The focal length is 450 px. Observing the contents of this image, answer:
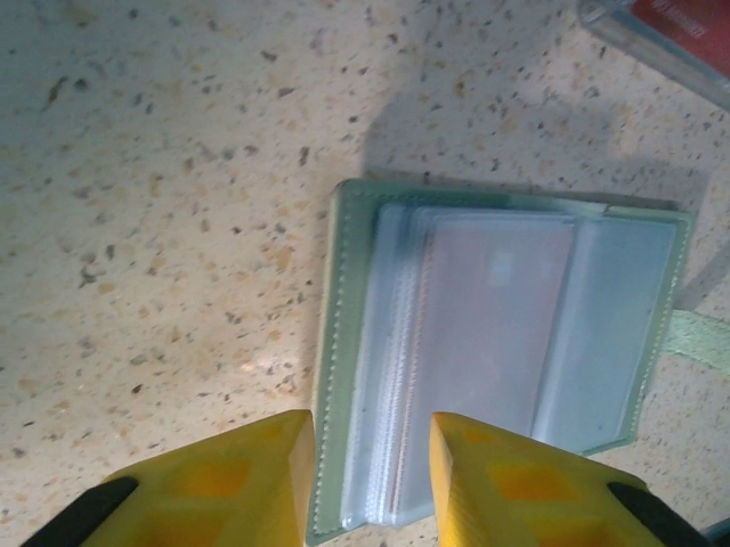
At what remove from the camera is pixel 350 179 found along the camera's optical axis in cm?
11.0

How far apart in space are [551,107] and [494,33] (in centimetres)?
3.1

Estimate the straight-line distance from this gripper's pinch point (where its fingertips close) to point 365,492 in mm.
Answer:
49

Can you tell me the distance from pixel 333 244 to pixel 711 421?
265 millimetres

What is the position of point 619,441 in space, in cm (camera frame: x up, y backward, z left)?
(-7.5, -19.4, -11.3)

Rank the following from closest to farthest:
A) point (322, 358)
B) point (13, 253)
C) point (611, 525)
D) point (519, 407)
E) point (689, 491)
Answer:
point (611, 525) < point (13, 253) < point (322, 358) < point (519, 407) < point (689, 491)

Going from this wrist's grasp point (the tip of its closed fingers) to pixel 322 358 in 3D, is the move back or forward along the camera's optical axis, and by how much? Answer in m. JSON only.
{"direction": "forward", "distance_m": 0.025}

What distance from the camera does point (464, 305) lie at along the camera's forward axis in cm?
12.6

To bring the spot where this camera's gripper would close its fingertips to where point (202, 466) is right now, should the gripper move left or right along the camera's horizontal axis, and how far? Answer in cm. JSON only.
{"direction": "left", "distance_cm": 2.7}

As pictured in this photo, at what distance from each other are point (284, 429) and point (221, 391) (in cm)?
3.5

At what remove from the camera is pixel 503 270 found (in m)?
0.129

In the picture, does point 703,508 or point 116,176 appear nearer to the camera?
point 116,176

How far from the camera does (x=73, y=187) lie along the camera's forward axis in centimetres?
8.4

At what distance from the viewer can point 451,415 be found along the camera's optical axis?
0.287 feet

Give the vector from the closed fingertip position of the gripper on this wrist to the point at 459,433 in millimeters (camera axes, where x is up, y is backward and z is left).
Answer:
(6, 14, -16)

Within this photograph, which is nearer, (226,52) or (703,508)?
(226,52)

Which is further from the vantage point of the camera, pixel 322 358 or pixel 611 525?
pixel 322 358

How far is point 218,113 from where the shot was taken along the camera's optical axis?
93 millimetres

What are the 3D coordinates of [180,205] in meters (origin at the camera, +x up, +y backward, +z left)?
(0.014, -0.094, 0.039)

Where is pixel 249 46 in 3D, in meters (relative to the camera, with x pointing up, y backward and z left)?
(0.047, -0.092, 0.024)

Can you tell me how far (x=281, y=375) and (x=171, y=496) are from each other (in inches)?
2.16

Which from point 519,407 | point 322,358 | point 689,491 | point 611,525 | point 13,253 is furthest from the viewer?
point 689,491

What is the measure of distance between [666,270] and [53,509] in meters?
0.215

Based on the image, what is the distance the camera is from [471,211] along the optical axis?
11.9 cm

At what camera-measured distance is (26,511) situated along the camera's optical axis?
0.313 ft

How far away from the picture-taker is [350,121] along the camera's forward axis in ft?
0.349

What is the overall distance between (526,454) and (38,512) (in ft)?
0.340
